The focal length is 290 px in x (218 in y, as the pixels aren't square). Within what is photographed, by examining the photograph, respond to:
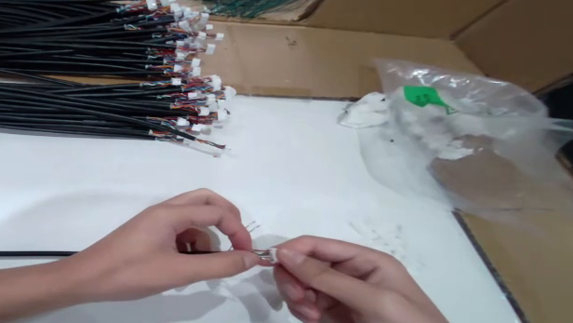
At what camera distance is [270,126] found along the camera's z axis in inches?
13.86

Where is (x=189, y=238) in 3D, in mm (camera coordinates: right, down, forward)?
(-62, 72, 203)

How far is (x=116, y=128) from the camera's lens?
0.771 feet

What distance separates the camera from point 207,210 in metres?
0.18

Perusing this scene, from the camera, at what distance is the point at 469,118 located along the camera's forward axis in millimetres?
470

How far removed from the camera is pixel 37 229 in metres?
0.16

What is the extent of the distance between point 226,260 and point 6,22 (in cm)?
35.7

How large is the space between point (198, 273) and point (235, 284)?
0.266 ft

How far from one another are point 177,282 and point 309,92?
12.85 inches

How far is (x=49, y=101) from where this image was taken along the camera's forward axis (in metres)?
0.20

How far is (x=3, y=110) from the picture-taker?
176 mm

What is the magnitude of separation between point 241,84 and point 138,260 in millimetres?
296

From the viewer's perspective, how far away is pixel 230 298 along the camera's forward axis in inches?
8.47

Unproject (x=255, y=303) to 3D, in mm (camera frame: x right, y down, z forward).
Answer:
(-18, 138, 224)

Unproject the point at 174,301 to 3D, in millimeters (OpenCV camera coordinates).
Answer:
(-68, 130, 190)

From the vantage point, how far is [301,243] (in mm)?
213
